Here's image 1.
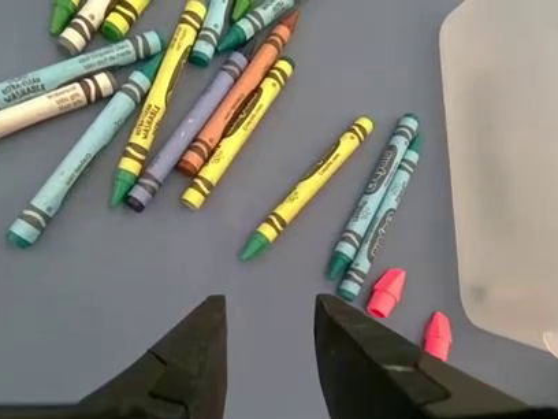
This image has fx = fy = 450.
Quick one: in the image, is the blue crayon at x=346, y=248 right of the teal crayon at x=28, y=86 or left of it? right
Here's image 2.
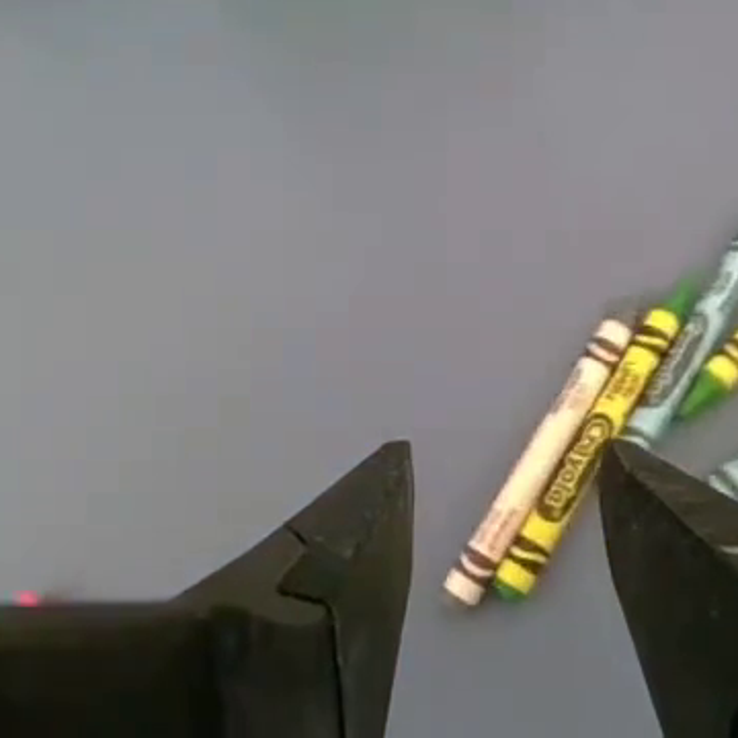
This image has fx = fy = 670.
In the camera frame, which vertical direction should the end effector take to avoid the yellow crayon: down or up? up
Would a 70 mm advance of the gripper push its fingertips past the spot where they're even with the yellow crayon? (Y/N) Y
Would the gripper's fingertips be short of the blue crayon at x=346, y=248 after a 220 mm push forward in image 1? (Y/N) N
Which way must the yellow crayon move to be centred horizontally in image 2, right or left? left
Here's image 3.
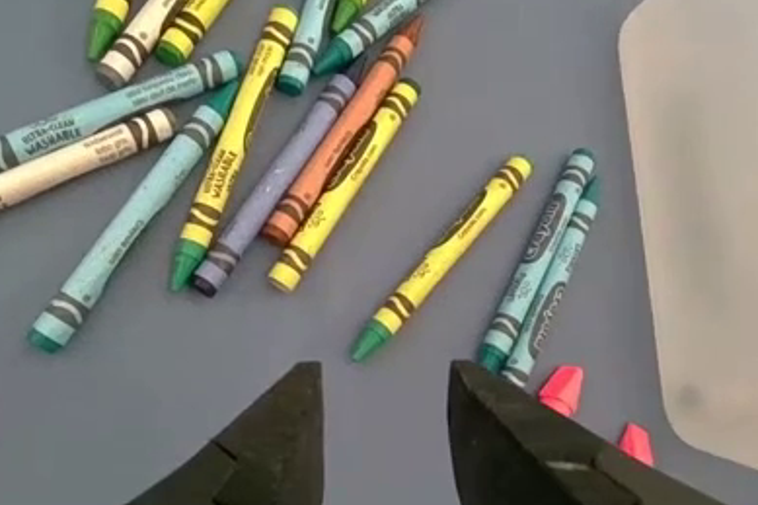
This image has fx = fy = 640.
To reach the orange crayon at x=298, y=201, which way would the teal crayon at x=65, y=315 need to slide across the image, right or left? right
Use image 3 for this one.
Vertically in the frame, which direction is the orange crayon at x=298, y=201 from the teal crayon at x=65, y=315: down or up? up
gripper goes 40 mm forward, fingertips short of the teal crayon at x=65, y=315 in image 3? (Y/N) Y
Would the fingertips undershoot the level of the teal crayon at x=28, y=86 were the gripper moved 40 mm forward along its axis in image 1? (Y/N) Y
